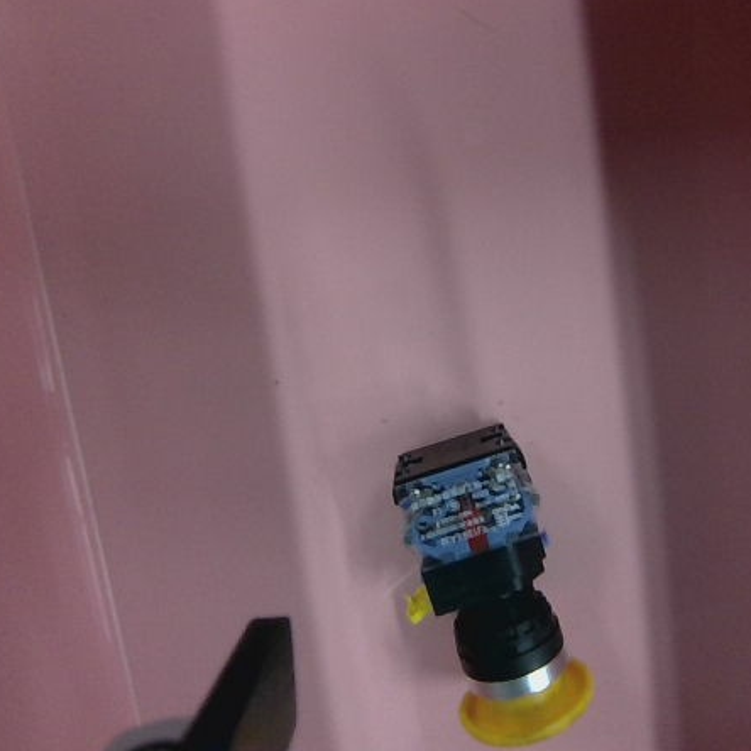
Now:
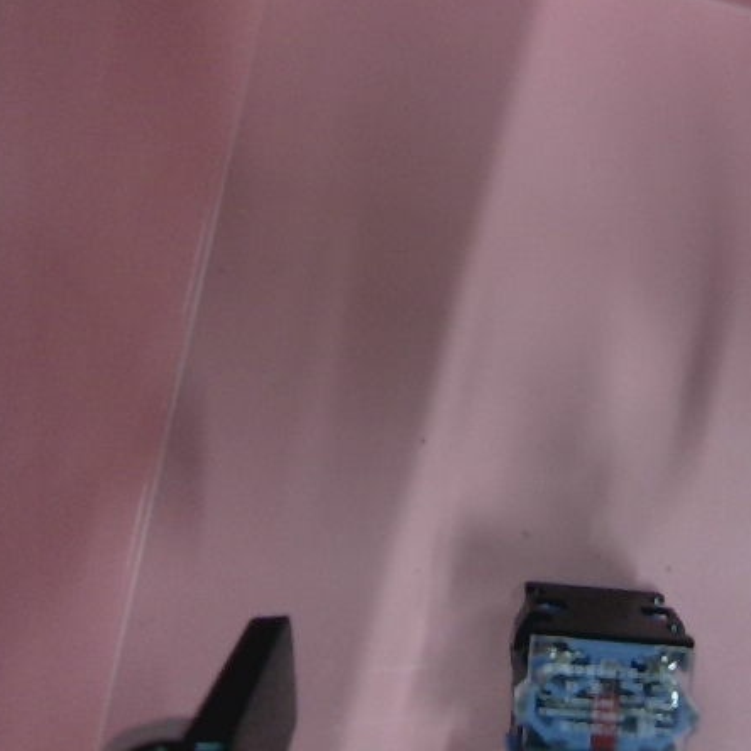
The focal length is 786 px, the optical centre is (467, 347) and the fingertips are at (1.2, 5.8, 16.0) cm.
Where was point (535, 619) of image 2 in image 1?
[398, 476]
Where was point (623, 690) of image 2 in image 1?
[475, 499]
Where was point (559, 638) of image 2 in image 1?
[416, 481]
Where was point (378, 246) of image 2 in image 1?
[177, 250]
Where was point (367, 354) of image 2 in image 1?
[205, 334]
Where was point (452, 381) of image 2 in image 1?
[279, 328]
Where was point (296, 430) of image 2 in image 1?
[177, 414]
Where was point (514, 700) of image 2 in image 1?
[404, 539]
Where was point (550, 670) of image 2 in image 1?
[418, 506]
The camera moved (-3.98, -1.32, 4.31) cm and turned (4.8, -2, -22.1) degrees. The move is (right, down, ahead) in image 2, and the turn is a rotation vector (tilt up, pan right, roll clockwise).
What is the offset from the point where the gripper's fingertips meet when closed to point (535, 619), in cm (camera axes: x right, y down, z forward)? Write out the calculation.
Same point in image 1: (398, 476)
Lens distortion: small
Without the rotation = (398, 476) rotated by (-4.8, 2, 22.1) degrees = (367, 512)
Shift in x = 367 - 535 = -168 px
Pixels from centre = 367 - 467 = -100 px
Depth = (focal length * move right - pixels from centre * move ahead) / shift = (786 * (-3.98) - (-100) * 4.31) / (-168) = (-3128.28 - (-431)) / (-168) = -2697.28 / (-168) = 16.1 cm
Right of the camera = (x - centre x) * depth / focal length = (535 - 467) * 16.1 / 786 = 1.4 cm
Down from the camera = (y - centre y) * depth / focal length = (619 - 347) * 16.1 / 786 = 5.6 cm
From the fingertips = (right, down, depth) - fingertips = (1.4, 5.6, 16.1) - (1.2, 5.8, 16.0) = (0.2, -0.2, 0.1) cm
Between the fingers? yes
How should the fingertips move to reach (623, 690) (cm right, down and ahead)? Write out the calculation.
Same point in image 1: (475, 499)
Lens distortion: small
Without the rotation = (475, 499) rotated by (-4.8, 2, 22.1) degrees = (431, 564)
Shift in x = 431 - 623 = -192 px
Pixels from centre = 431 - 467 = -36 px
Depth = (focal length * move right - pixels from centre * move ahead) / shift = (786 * (-3.98) - (-36) * 4.31) / (-192) = (-3128.28 - (-155.16)) / (-192) = -2973.12 / (-192) = 15.5 cm
Right of the camera = (x - centre x) * depth / focal length = (623 - 467) * 15.5 / 786 = 3.1 cm
Down from the camera = (y - centre y) * depth / focal length = (690 - 347) * 15.5 / 786 = 6.8 cm
From the fingertips = (right, down, depth) - fingertips = (3.1, 6.8, 15.5) - (1.2, 5.8, 16.0) = (1.9, 1.0, -0.5) cm
Between the fingers? yes
